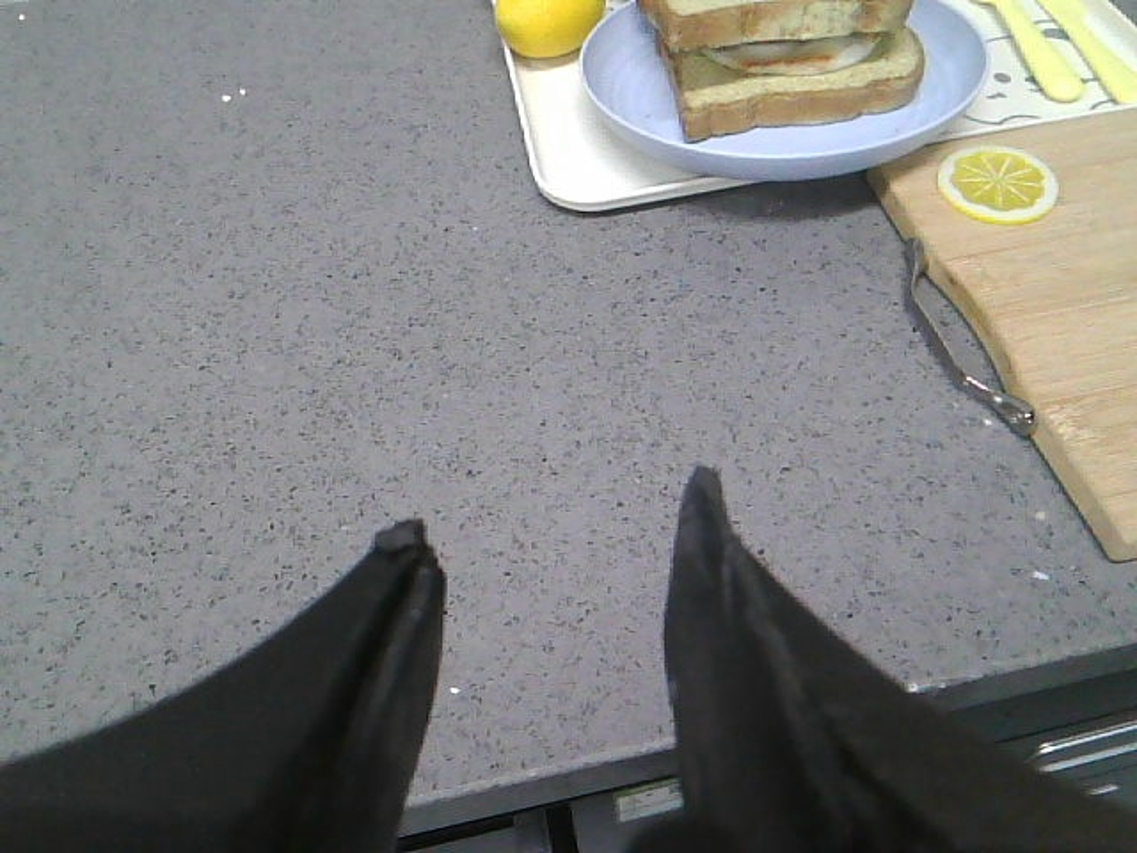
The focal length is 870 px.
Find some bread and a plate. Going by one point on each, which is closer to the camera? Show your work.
Bread: pixel (720, 102), depth ≈ 47.0 cm
Plate: pixel (622, 66), depth ≈ 52.5 cm
Depths: 47.0 < 52.5
Answer: bread
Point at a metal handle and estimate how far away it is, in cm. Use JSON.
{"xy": [1013, 409], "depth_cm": 36.9}
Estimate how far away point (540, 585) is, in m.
0.35
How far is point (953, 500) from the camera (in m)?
0.36
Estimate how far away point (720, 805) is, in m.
0.10
